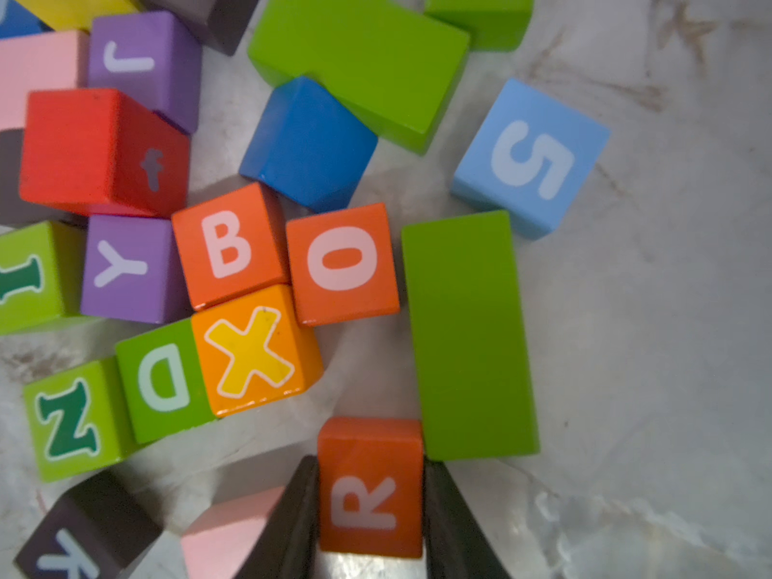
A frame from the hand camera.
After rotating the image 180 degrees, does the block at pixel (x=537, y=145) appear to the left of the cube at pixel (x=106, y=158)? yes
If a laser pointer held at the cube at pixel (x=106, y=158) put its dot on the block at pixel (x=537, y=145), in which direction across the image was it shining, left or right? right
